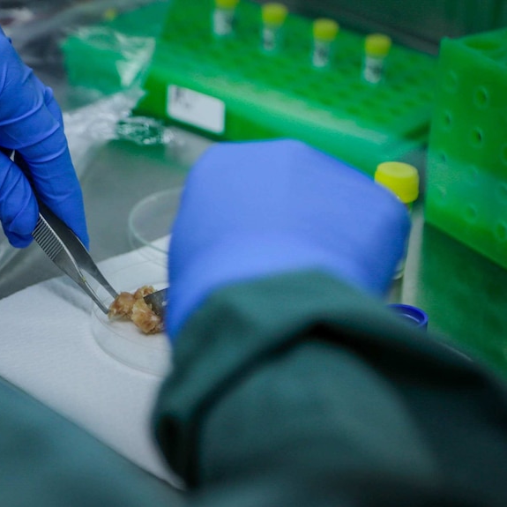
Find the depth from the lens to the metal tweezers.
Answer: Around 65.5 centimeters.
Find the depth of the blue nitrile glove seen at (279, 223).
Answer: Around 48.1 centimeters.
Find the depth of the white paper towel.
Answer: Around 62.9 centimeters.
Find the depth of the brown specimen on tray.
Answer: Around 64.0 centimeters.
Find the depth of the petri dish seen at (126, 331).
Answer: Around 64.0 centimeters.
